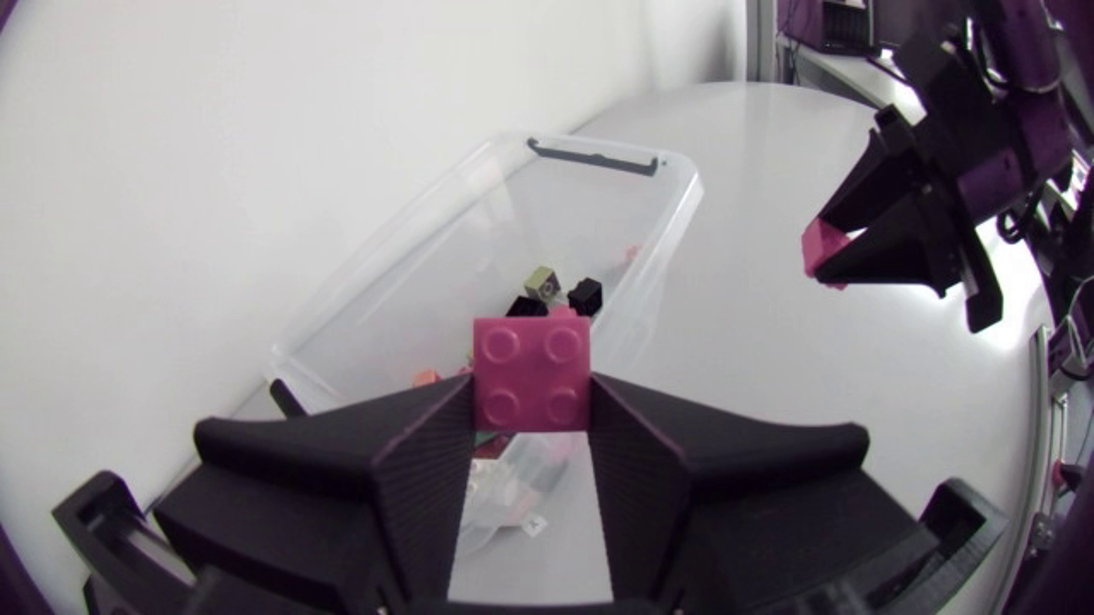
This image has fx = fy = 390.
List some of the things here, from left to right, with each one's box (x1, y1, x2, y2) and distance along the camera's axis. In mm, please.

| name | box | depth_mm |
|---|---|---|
| clear plastic bin | [267, 133, 703, 554] | 327 |
| black toy brick | [506, 296, 549, 316] | 391 |
| light green toy brick | [523, 266, 559, 302] | 399 |
| black toy brick | [568, 278, 603, 316] | 369 |

